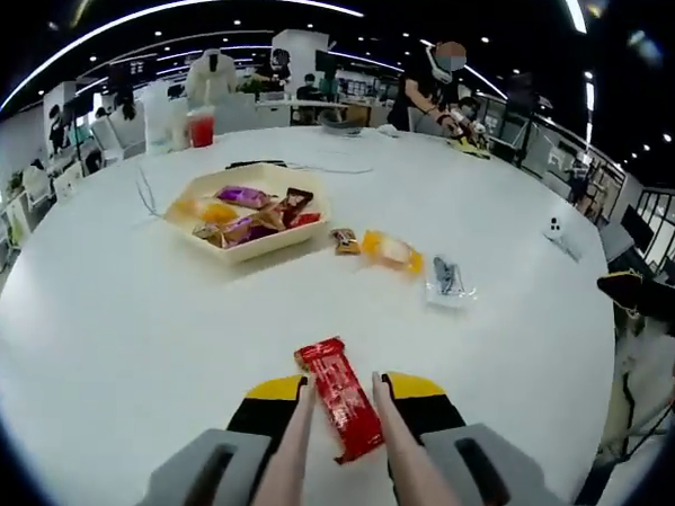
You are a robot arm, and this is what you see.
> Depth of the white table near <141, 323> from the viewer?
14.7 cm
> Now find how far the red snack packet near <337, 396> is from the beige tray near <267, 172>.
33.1 cm
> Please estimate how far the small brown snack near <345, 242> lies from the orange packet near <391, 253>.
5.2 cm
